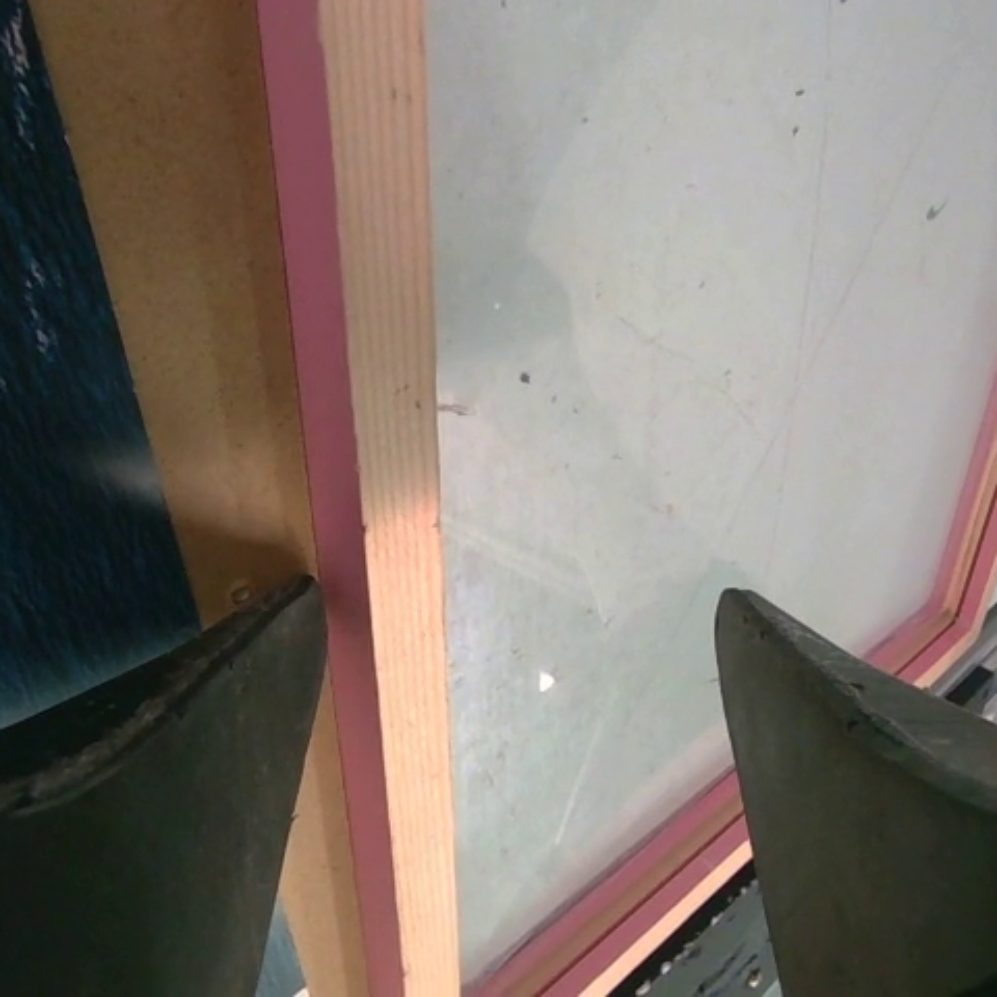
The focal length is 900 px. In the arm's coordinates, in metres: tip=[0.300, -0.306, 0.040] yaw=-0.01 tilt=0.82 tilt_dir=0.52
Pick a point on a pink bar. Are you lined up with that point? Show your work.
Pink bar: at (339, 559)
Where the gripper would land if lowered straight down: (444, 567)
Error right in the image ≈ -0.017 m
Error up in the image ≈ 0.006 m
Image right, in the arm's axes = (cos(yaw), sin(yaw)) = (cos(-0.01), sin(-0.01)) = (1.000, -0.010)
Image up, in the arm's axes = (-sin(yaw), cos(yaw)) = (0.010, 1.000)
Move = error right × image right + error up × image up = -0.017 × (1.000, -0.010) + 0.006 × (0.010, 1.000) = (-0.017, 0.006) m
Goal = tip + move = (0.300, -0.306) + (-0.017, 0.006) = (0.283, -0.300) m
Distance to move = √((-0.017)² + 0.006²) = 0.018 m
Lined up (within 0.02 m)? 0.018 < 0.02, so yes
